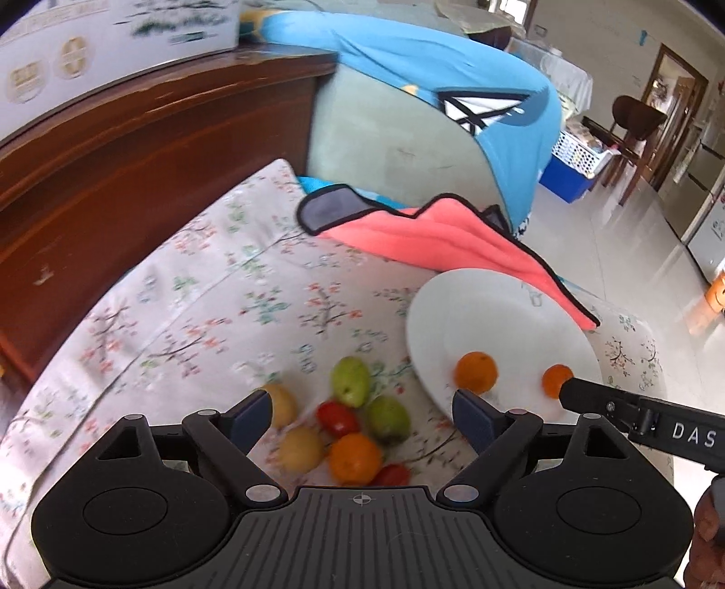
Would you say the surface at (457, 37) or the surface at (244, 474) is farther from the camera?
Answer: surface at (457, 37)
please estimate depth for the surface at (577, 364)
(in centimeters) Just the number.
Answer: 28.8
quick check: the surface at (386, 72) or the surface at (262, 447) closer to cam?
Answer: surface at (262, 447)
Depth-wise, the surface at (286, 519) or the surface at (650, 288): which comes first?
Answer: surface at (286, 519)
